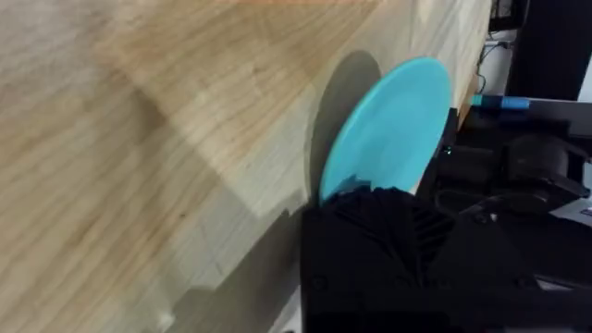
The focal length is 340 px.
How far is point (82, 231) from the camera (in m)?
0.079
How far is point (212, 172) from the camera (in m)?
0.112
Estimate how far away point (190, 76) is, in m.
0.098
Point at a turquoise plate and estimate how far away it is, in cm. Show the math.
Location: (389, 135)
Opposite edges: (364, 184), (431, 58)
Span in the image = √((431 - 364)² + (184 - 58)²) = 143 px
True span ≈ 7.5 cm
Depth = focal length × true span / span in the image = 340 × 7.5 / 143 = 17.8 cm
